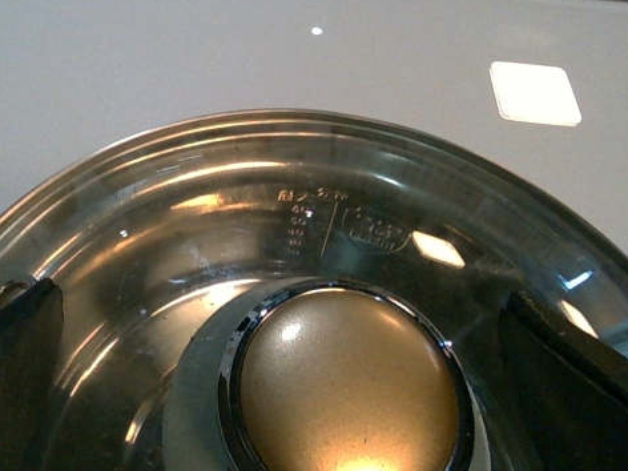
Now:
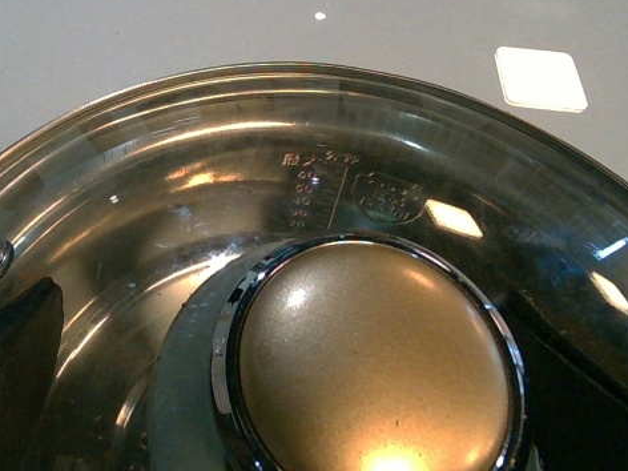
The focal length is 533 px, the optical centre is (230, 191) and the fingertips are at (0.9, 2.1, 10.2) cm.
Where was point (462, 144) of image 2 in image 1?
[443, 184]
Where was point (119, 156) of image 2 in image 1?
[129, 195]
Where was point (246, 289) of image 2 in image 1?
[246, 329]
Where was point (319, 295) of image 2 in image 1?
[304, 336]
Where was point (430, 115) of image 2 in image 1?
[413, 156]
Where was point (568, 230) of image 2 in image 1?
[539, 263]
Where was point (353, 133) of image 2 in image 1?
[343, 173]
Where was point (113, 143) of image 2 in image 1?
[124, 183]
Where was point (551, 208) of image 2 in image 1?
[523, 243]
